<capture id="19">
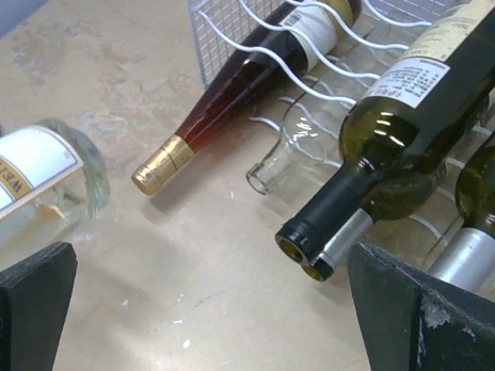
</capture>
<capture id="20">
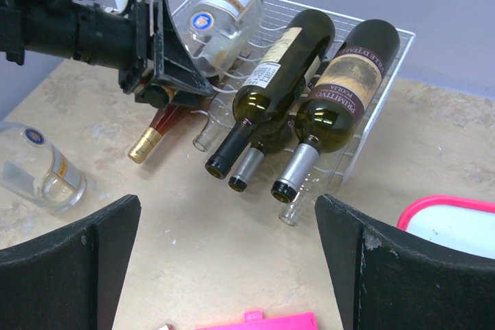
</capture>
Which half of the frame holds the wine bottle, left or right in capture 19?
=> right
